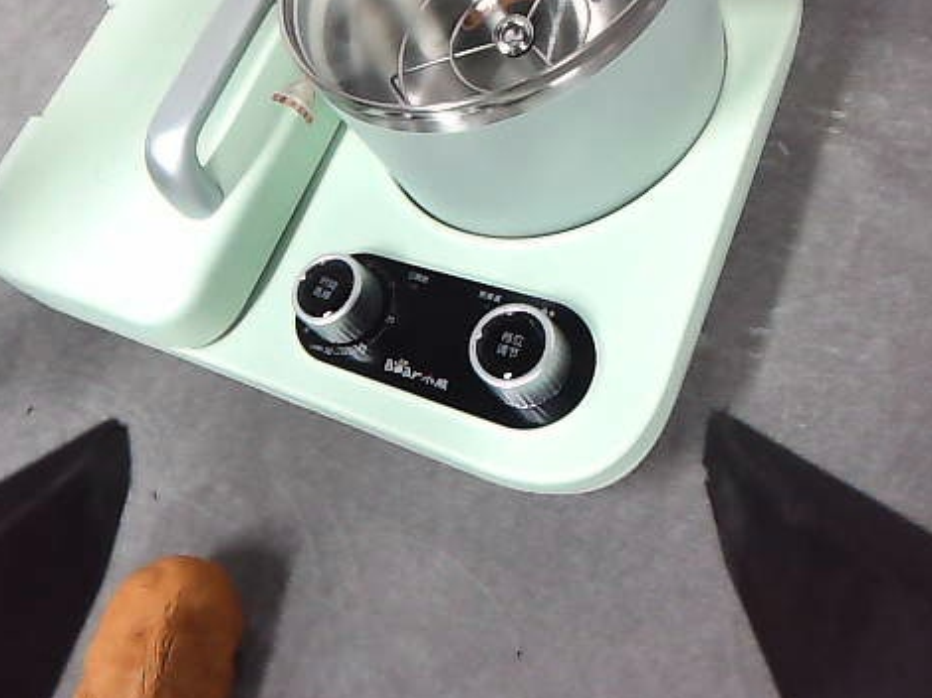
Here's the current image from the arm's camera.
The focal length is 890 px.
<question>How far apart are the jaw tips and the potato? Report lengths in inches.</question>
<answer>Something like 11 inches.</answer>
